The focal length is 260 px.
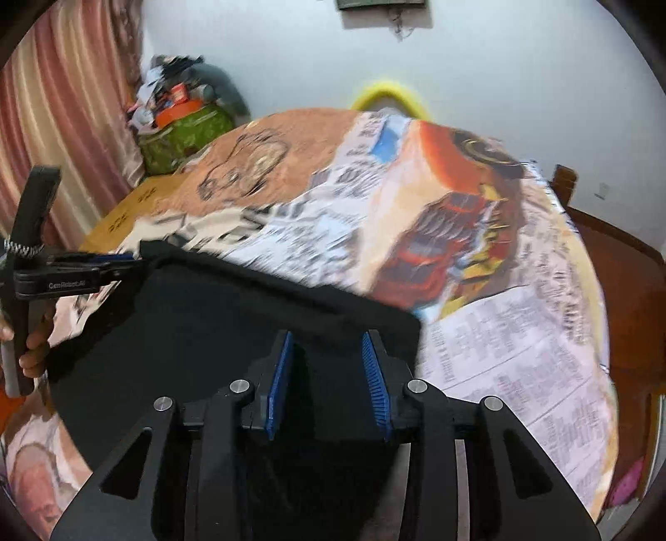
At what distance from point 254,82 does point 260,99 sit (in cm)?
12.1

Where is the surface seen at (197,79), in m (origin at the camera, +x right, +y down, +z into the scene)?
(-0.732, -1.133, 1.023)

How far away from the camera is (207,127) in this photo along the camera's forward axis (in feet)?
4.089

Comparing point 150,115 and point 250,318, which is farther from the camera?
point 150,115

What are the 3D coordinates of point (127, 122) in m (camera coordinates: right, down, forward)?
(-1.368, -1.066, 1.148)

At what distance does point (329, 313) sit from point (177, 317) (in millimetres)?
118

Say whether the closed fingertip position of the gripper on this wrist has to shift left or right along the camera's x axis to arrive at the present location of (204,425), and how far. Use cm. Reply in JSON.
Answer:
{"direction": "left", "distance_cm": 3.4}

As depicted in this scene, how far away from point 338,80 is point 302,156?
97.3cm

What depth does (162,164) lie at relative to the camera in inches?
52.49

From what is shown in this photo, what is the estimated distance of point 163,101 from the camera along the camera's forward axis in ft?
3.709

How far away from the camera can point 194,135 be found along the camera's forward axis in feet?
3.884

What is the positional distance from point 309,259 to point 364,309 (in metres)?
0.083

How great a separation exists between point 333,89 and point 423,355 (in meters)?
1.365

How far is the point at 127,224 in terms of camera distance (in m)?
0.555

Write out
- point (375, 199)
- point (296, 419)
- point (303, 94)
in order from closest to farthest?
point (296, 419)
point (375, 199)
point (303, 94)

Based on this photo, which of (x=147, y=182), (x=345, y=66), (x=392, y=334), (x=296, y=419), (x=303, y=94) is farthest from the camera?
(x=303, y=94)

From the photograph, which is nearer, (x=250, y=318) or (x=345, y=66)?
(x=250, y=318)

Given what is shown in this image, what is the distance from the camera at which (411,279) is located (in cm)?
17.7

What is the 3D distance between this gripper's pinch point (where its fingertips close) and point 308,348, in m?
0.020

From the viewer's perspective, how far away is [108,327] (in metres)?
0.180

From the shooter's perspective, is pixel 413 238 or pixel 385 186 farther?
pixel 385 186

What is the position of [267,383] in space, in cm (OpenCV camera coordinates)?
(-1.9, 3.6, 8.0)

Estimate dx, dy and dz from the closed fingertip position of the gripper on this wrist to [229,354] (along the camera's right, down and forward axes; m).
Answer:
(-0.061, 0.013, 0.021)

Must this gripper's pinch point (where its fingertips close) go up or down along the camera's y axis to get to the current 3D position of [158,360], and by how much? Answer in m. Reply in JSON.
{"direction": "down", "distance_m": 0.025}

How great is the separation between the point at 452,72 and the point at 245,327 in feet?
4.170

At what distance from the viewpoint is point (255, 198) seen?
39.5cm

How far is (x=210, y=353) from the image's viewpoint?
0.498 ft
